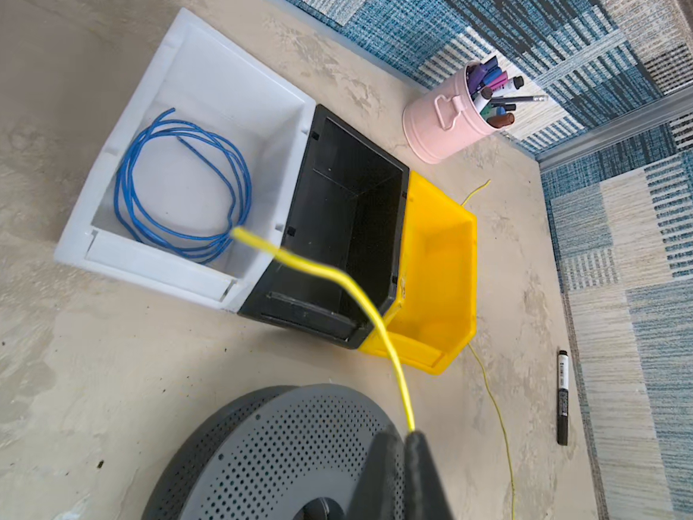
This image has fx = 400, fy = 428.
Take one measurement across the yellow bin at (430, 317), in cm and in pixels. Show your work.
Physical size ≈ 18.6 cm
Opposite edges: (422, 369), (452, 200)
Size in the image = √((452 - 422)² + (369 - 200)²) = 172 px
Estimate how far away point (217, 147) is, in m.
0.35
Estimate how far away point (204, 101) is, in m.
0.35
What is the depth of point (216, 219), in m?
0.35
